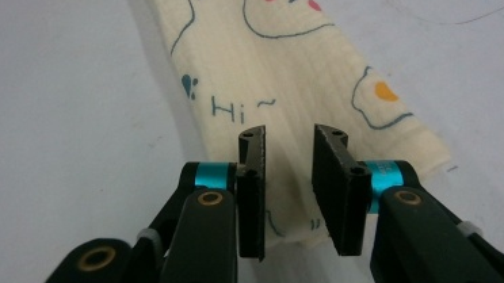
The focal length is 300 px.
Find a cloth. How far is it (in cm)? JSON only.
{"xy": [273, 69], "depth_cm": 13.3}
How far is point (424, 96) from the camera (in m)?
0.127
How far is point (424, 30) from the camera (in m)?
0.144
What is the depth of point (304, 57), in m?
0.130
